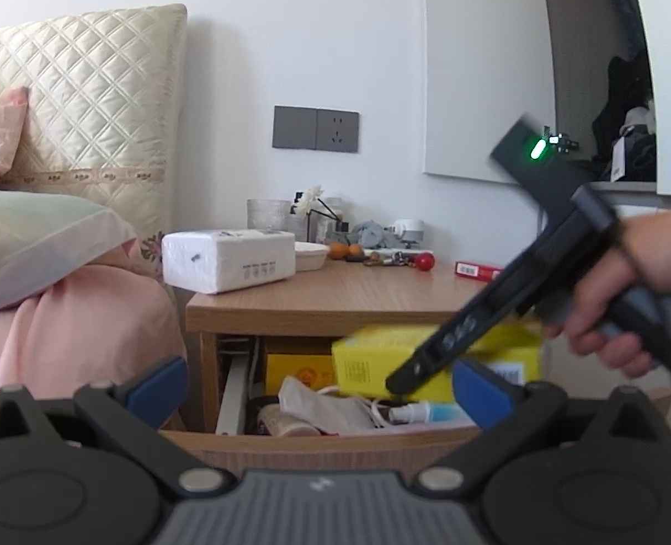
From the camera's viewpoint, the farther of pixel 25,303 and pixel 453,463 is pixel 25,303.
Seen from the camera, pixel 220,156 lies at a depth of 0.765 m.
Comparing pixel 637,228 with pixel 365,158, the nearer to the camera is pixel 637,228.
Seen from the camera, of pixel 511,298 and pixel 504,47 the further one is pixel 504,47.
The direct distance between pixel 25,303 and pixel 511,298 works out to 0.406 m.
